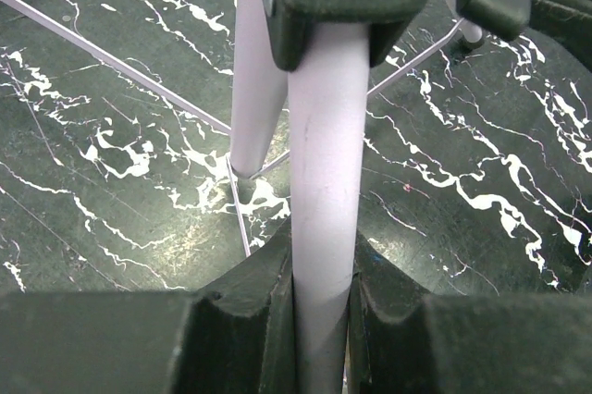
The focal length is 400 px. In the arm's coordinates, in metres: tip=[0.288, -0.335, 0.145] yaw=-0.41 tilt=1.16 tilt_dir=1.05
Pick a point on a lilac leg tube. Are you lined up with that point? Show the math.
Lilac leg tube: pixel (327, 83)
Spot straight below the gripper: (276, 251)
Gap right in the image ≈ -0.021 m, ignoring height (the point only appears right of the landing spot because of the viewpoint)
Gap up in the image ≈ 0.006 m
Image right, in the arm's axes = (cos(yaw), sin(yaw)) = (cos(-0.41), sin(-0.41)) = (0.917, -0.399)
Image up, in the arm's axes = (-sin(yaw), cos(yaw)) = (0.399, 0.917)
Move = gap right × image right + gap up × image up = -0.021 × (0.917, -0.399) + 0.006 × (0.399, 0.917) = (-0.017, 0.014) m
Goal = tip + move = (0.288, -0.335) + (-0.017, 0.014) = (0.271, -0.321) m
Length of the move = √((-0.017)² + 0.014²) = 0.022 m
Lined up (within 0.02 m)? 0.022 ≥ 0.02, so no
